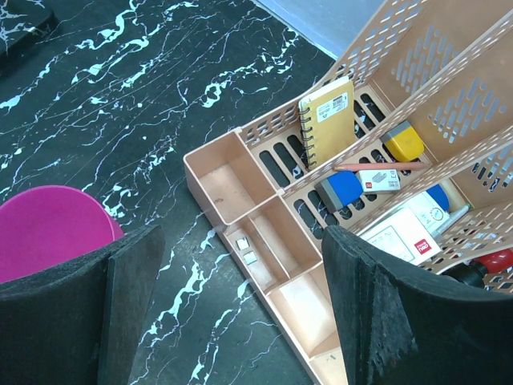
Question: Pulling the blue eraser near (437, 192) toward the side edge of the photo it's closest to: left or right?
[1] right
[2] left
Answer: [1] right

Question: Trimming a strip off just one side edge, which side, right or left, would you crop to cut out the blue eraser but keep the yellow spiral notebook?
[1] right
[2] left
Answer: [1] right

